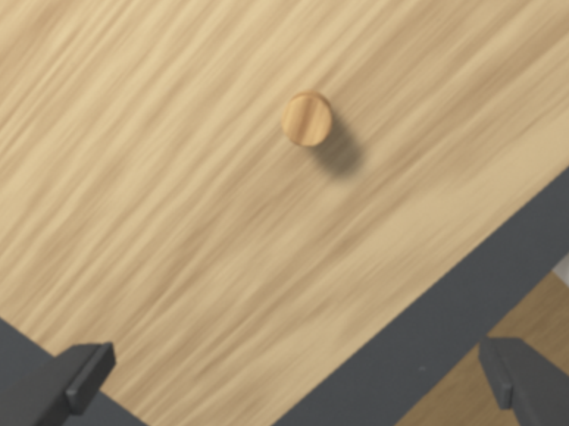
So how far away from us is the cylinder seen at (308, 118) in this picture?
36.5 cm.
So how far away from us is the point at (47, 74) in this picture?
41.8 cm.
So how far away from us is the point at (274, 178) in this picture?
42.9 cm.
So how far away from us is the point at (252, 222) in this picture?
44.1 cm.
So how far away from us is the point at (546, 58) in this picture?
38.6 cm.
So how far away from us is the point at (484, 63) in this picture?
39.0 cm.
